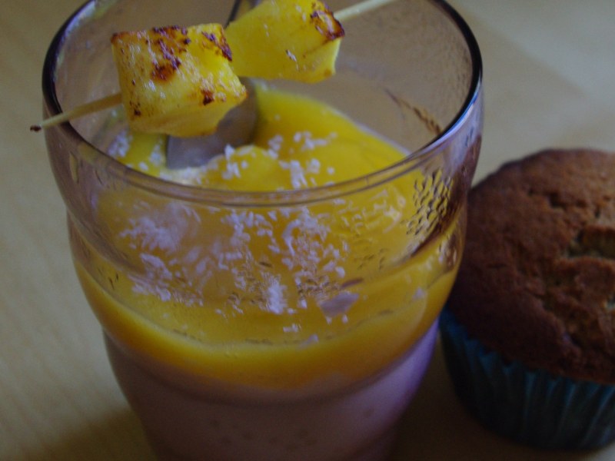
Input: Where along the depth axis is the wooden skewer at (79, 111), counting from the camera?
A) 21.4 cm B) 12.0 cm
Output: A) 21.4 cm
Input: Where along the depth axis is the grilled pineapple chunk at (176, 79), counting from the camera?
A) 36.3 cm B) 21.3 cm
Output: B) 21.3 cm
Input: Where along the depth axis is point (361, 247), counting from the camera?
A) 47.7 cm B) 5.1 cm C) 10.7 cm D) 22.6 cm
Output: D) 22.6 cm
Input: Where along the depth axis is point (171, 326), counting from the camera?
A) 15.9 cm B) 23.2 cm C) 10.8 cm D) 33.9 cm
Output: B) 23.2 cm
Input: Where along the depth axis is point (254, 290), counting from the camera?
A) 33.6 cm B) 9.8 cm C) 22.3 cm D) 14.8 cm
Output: C) 22.3 cm
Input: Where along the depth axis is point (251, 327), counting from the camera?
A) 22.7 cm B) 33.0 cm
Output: A) 22.7 cm
